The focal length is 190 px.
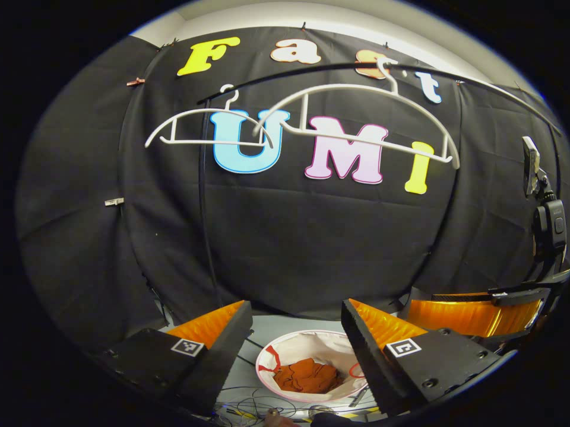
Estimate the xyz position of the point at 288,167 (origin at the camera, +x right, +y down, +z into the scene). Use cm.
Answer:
(1.2, -21.1, 74.6)

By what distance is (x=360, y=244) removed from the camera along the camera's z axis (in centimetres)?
84.0

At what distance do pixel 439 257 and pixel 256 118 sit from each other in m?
1.25

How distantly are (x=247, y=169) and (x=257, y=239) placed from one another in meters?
0.35

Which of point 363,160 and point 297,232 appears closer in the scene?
point 363,160

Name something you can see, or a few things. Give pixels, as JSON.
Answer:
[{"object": "laundry hamper", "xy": [297, 345]}]

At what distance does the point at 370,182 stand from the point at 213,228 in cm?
73.0

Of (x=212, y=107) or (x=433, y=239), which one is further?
(x=433, y=239)

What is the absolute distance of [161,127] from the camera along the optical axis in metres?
0.28

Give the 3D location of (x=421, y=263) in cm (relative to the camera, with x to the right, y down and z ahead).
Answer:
(79.9, 33.4, 87.3)

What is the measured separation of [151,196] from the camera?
0.74 metres

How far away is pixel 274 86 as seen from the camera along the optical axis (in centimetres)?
65.2

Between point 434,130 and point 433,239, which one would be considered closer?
point 434,130

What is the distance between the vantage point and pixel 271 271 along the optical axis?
0.91m

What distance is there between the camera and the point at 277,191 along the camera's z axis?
77.3 cm

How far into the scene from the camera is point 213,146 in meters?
0.71

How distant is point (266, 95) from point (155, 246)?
0.99 meters

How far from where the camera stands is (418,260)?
2.837 feet
